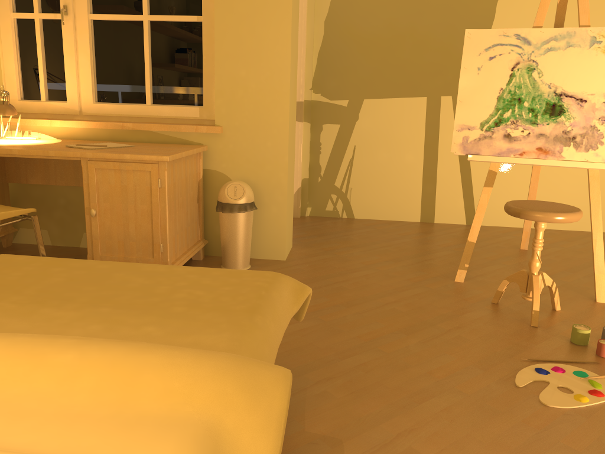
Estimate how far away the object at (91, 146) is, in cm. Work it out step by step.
Edge pixels: (76, 146), (107, 146)
Real size ≈ 17.3 cm
Size in the image = 107 - 76 = 31 px
Focal length ≈ 520 px
Distance = focal length * real size / size in the image = 520 * 17.3 / 31 = 290.2 cm
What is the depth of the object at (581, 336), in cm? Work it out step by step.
Edge pixels: (582, 324), (578, 345)
Real size ≈ 9.3 cm
Size in the image = sqrt((582 - 578)^2 + (345 - 324)^2) = 21 px
Distance = focal length * real size / size in the image = 520 * 9.3 / 21 = 230.3 cm
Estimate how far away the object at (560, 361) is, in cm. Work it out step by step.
Edge pixels: (522, 359), (599, 362)
Real size ≈ 31.5 cm
Size in the image = sqrt((599 - 522)^2 + (362 - 359)^2) = 77 px
Distance = focal length * real size / size in the image = 520 * 31.5 / 77 = 212.7 cm
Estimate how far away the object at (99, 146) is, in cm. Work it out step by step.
Edge pixels: (67, 147), (130, 144)
Real size ≈ 35.5 cm
Size in the image = sqrt((130 - 67)^2 + (147 - 144)^2) = 63 px
Distance = focal length * real size / size in the image = 520 * 35.5 / 63 = 293.0 cm
